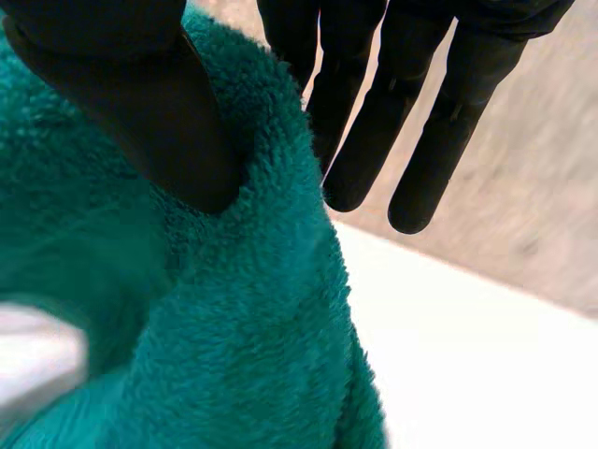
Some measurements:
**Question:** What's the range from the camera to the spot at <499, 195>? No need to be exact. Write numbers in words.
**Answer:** Fifty-five centimetres

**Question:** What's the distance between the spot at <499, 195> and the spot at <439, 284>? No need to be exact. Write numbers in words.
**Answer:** Twenty centimetres

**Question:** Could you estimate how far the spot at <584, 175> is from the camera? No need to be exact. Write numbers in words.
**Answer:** Forty-nine centimetres

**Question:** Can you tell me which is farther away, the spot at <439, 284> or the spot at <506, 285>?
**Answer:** The spot at <506, 285>

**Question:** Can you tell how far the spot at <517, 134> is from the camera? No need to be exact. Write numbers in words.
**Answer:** Fifty-two centimetres

